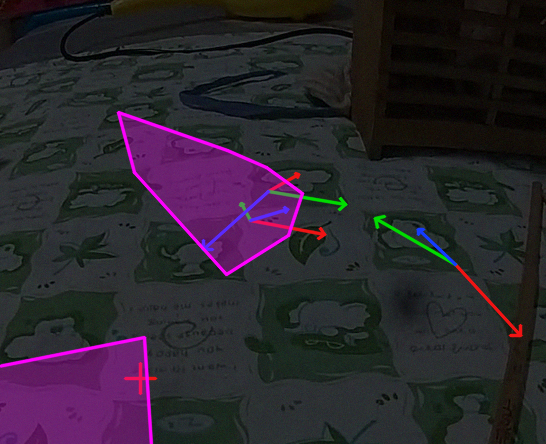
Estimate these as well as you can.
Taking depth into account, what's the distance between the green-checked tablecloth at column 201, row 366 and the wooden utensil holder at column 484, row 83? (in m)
0.211 meters.
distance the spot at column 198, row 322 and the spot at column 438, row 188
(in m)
0.147 meters.
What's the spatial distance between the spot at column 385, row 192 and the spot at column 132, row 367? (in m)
0.149 meters.
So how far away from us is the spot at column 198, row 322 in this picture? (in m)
0.170 meters.
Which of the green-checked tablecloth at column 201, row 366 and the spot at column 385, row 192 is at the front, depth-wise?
The green-checked tablecloth at column 201, row 366.
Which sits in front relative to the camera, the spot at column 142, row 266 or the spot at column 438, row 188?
The spot at column 142, row 266.
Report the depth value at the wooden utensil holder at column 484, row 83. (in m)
0.252 meters.
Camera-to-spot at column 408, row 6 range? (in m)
0.227 meters.
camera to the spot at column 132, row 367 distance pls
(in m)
0.154 meters.
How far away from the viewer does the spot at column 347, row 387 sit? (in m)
0.149 meters.
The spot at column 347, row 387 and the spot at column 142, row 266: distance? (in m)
0.095 meters.
